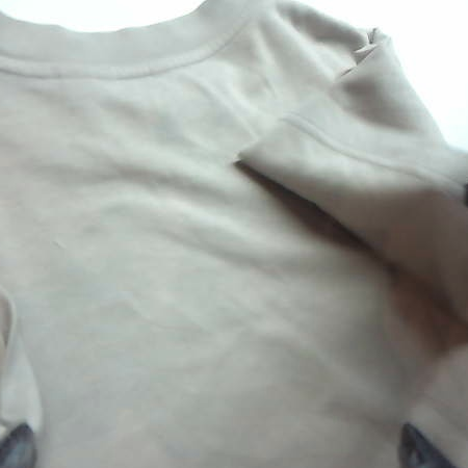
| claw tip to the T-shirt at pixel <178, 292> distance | 5 in |
